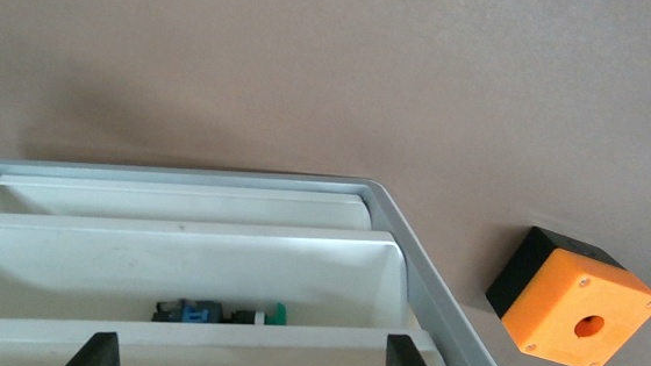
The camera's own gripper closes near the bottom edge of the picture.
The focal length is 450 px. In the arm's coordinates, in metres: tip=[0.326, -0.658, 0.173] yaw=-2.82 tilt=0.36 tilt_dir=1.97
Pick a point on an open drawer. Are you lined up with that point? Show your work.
Open drawer: at (186, 277)
Where the gripper would land: (257, 228)
Offset right in the picture ≈ -0.043 m
Offset up in the picture ≈ -0.032 m
Picture right, in the arm's axes = (cos(yaw), sin(yaw)) = (cos(-2.82), sin(-2.82)) = (-0.949, -0.316)
Picture up, in the arm's axes = (-sin(yaw), cos(yaw)) = (0.316, -0.949)
Move = offset right × picture right + offset up × picture up = -0.043 × (-0.949, -0.316) + (-0.032) × (0.316, -0.949) = (0.031, 0.044) m
Goal = tip + move = (0.326, -0.658) + (0.031, 0.044) = (0.357, -0.614) m
Length of the move = √(0.031² + 0.044²) = 0.054 m
Lined up (within 0.02 m)? 0.054 ≥ 0.02, so no
